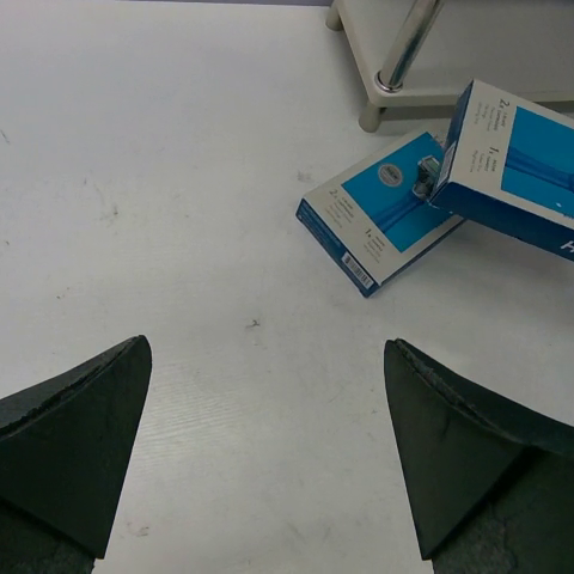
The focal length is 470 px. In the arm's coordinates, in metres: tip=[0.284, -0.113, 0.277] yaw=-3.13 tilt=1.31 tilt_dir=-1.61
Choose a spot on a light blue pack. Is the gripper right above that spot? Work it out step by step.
Light blue pack: pixel (538, 176)
Where the gripper would land: (219, 440)
Error right in the image ~ 0.220 m
Error up in the image ~ 0.184 m
Image right, in the arm's axes = (cos(yaw), sin(yaw)) = (cos(-3.13), sin(-3.13)) = (-1.000, -0.012)
Image up, in the arm's axes = (-sin(yaw), cos(yaw)) = (0.012, -1.000)
Move = error right * image right + error up * image up = 0.220 * (-1.000, -0.012) + 0.184 * (0.012, -1.000) = (-0.218, -0.187) m
New position = tip + move = (0.284, -0.113) + (-0.218, -0.187) = (0.066, -0.300) m
Length of the move = sqrt((-0.218)**2 + (-0.187)**2) = 0.287 m
Lined up (within 0.02 m)? 0.287 >= 0.02, so no
